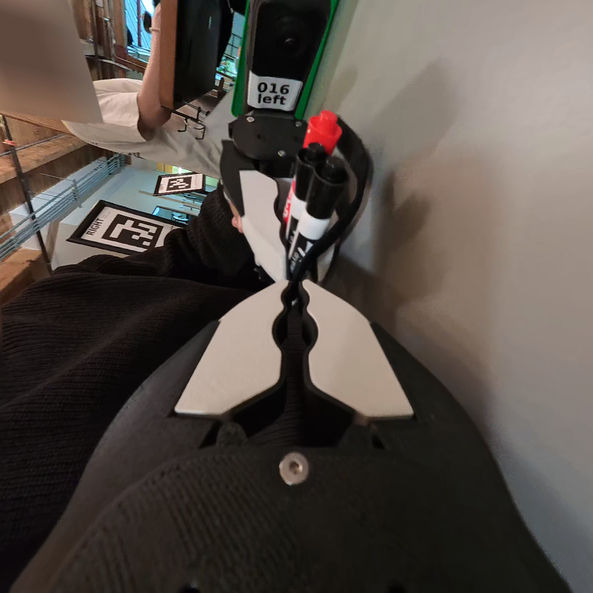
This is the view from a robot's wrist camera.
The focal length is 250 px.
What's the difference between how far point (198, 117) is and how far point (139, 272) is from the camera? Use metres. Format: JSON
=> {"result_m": 0.286}
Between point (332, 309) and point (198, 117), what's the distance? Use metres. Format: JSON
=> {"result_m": 0.802}
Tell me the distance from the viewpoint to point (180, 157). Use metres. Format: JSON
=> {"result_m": 1.025}
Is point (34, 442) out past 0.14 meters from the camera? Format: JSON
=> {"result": true}
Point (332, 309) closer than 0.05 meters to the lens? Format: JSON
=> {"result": false}
